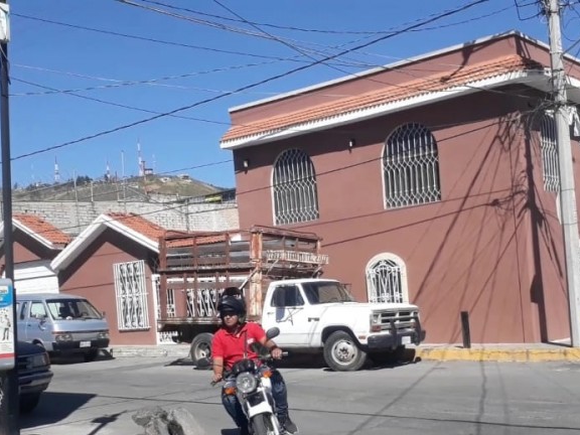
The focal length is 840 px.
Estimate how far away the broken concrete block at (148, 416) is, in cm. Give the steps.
Edge pixels: (133, 420), (165, 411)
True span ≈ 33.4 cm
Span in the image = √((165 − 133)² + (420 − 411)²) = 33 px
Distance from the camera = focal length × true span / span in the image = 840 × 33.4 / 33 = 850.2 cm
